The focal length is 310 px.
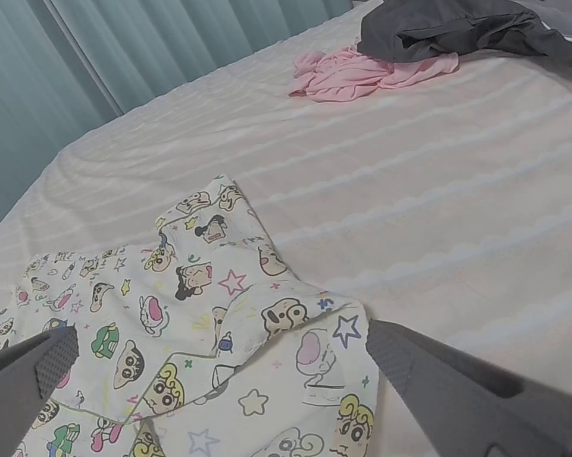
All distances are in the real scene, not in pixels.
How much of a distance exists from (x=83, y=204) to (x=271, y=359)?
0.632 m

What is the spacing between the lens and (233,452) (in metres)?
0.213

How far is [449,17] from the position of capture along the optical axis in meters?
0.392

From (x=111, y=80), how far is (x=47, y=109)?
1.467 feet

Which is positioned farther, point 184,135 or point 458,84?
point 184,135

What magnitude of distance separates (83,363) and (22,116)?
69.48 inches

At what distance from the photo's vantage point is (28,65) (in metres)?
1.086

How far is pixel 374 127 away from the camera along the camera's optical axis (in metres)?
0.450

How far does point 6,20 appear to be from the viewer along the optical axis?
899 millimetres

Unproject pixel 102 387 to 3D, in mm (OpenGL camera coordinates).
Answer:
(-186, -180, -279)

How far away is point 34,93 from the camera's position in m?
1.197

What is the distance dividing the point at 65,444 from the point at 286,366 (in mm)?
241

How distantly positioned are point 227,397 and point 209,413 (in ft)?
0.067

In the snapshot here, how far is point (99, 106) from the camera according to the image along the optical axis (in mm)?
1331

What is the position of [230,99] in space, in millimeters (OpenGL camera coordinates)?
(-142, 344, -769)

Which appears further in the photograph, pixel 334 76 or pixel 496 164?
pixel 334 76

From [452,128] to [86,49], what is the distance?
5.185 feet

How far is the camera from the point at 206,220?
402 millimetres

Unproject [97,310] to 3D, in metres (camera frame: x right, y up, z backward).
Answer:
(-0.250, -0.121, -0.368)

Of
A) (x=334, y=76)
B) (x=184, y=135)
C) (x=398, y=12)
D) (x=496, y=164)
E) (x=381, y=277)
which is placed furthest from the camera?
(x=184, y=135)

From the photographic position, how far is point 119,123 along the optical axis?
3.690 feet

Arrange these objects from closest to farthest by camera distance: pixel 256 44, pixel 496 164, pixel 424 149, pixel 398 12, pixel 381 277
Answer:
pixel 381 277
pixel 496 164
pixel 424 149
pixel 398 12
pixel 256 44

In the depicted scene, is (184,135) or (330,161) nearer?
(330,161)
